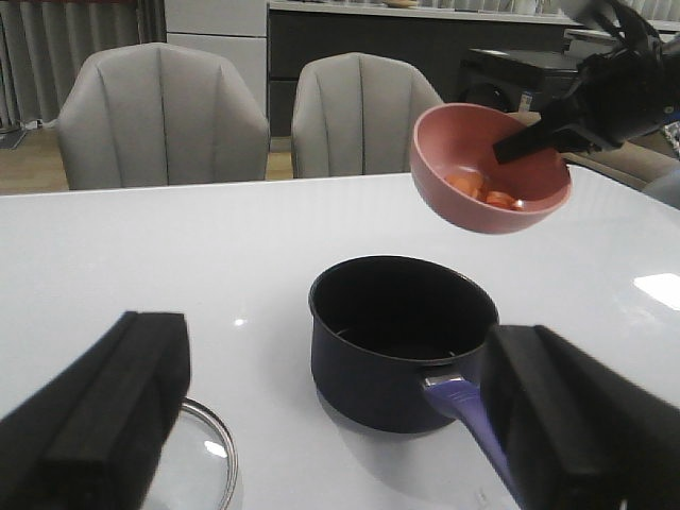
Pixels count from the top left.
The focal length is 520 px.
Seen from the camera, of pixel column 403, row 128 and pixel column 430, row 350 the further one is pixel column 403, row 128.
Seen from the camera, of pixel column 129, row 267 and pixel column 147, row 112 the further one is pixel column 147, row 112.
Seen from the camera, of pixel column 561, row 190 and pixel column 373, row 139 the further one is pixel column 373, row 139.
